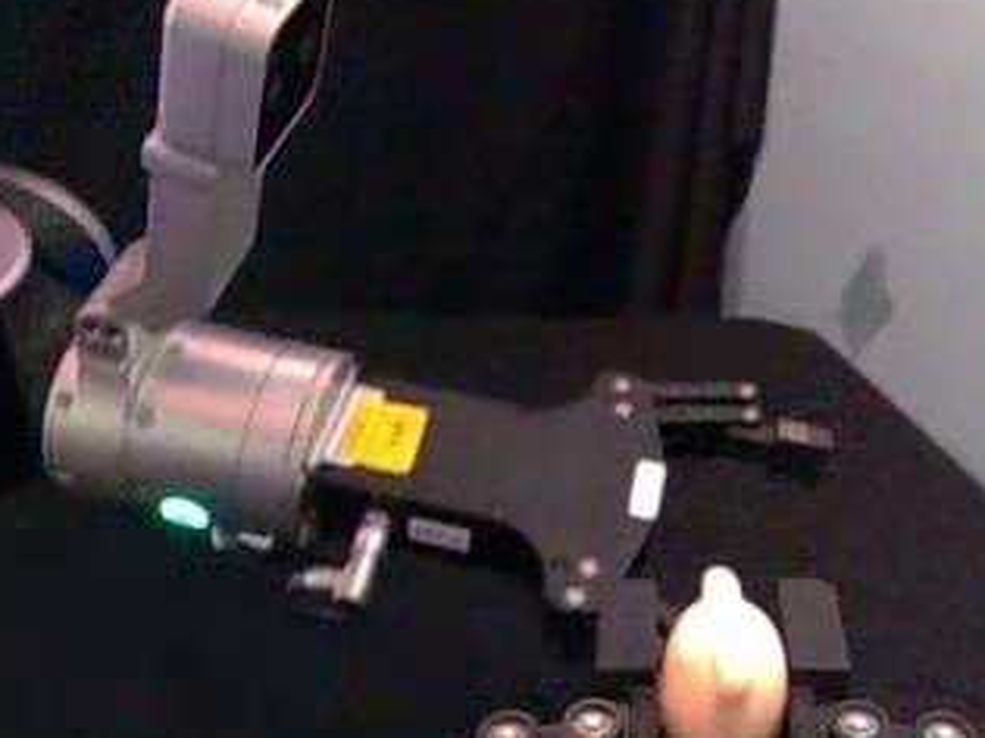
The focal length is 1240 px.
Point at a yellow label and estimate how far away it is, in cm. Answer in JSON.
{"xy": [386, 433], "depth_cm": 35.7}
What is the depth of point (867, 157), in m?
0.821
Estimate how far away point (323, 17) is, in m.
0.287
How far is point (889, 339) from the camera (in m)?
0.791
